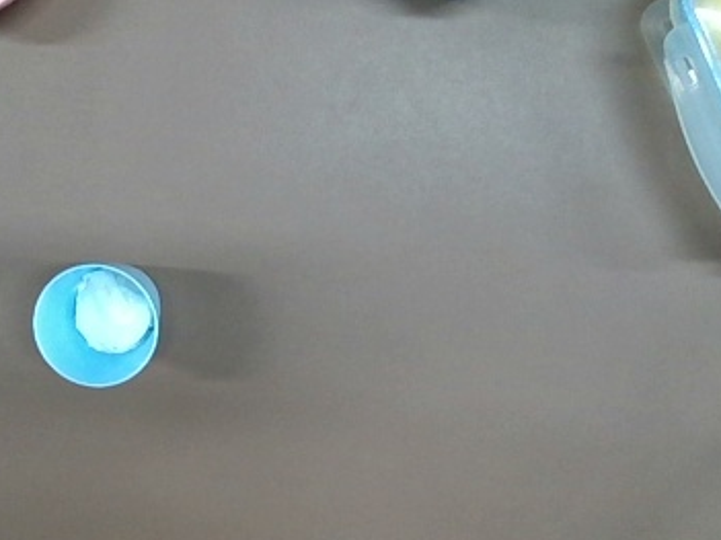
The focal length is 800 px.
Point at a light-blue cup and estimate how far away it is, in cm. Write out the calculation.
Position in the image: (89, 366)
Edge pixels: (33, 325), (159, 325)
Size in the image = 159 - 33 = 126 px
Physical size ≈ 8.7 cm
Depth = focal length * physical size / size in the image = 800 * 8.7 / 126 = 55.2 cm
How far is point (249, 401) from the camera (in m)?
0.59
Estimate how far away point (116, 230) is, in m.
0.57
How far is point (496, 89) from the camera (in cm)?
53.8
